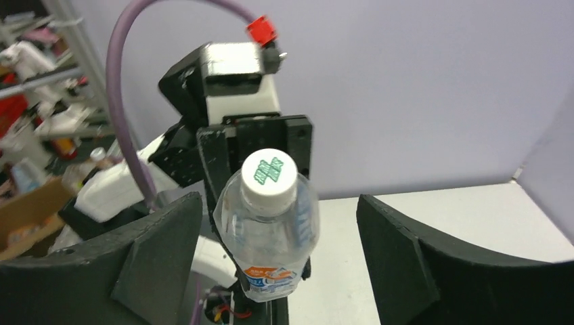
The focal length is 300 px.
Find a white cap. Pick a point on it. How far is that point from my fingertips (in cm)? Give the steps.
Where the fingertips would meet: pixel (278, 198), depth ≈ 14.9 cm
White cap: pixel (269, 172), depth ≈ 15.2 cm
Ahead = object depth - fingertip depth = 15.2 - 14.9 = 0.3 cm
Right of the fingertips ≈ -0.5 cm
Down from the fingertips ≈ -1.3 cm
Total distance = √(ahead² + right² + down²) = √(0.3² + (-0.5)² + (-1.3)²) = 1.4 cm
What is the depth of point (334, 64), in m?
0.602
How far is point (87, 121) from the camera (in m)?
1.160
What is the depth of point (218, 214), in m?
0.188
